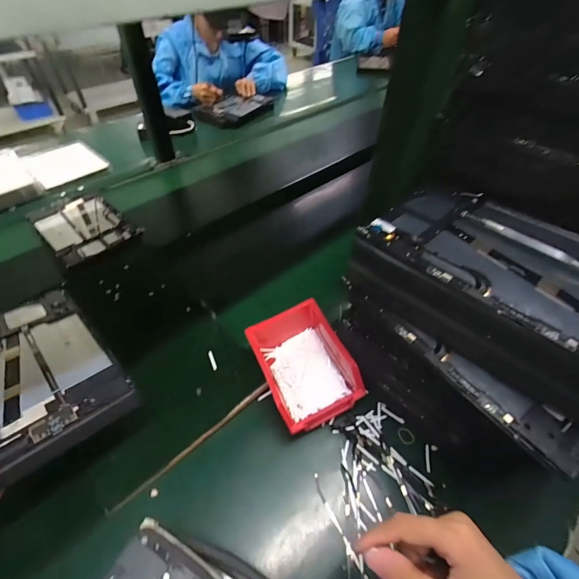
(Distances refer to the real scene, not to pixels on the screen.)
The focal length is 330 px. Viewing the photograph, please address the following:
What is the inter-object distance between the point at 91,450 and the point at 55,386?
0.099m

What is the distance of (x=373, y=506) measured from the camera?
37.3cm

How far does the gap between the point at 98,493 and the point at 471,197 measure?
0.541m

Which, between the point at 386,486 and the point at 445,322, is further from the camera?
the point at 386,486

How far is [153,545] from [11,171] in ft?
3.206

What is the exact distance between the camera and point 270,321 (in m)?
0.475

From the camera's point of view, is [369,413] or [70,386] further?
[369,413]

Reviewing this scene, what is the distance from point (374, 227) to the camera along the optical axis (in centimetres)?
33.0

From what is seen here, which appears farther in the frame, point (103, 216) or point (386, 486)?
point (103, 216)

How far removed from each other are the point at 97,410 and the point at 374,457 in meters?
0.319

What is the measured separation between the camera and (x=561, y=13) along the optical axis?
10.49 inches

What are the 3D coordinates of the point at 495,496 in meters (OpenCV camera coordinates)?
(0.253, 0.254, 0.403)

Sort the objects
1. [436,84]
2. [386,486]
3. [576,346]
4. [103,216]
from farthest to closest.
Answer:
[103,216]
[386,486]
[436,84]
[576,346]

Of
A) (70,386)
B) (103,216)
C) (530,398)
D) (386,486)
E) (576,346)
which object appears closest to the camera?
(576,346)

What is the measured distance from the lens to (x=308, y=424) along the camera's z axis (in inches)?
15.84

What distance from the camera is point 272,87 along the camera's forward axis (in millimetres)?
1351

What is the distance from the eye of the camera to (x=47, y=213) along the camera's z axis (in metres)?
0.723

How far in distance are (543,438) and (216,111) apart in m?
1.195

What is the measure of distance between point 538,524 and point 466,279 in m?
0.323

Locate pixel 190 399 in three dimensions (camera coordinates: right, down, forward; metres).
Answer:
(-0.134, 0.148, 0.441)

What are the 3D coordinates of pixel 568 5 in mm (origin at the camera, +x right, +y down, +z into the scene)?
(222, -227, 261)

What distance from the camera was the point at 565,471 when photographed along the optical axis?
22.8cm

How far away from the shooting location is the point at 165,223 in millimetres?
1033
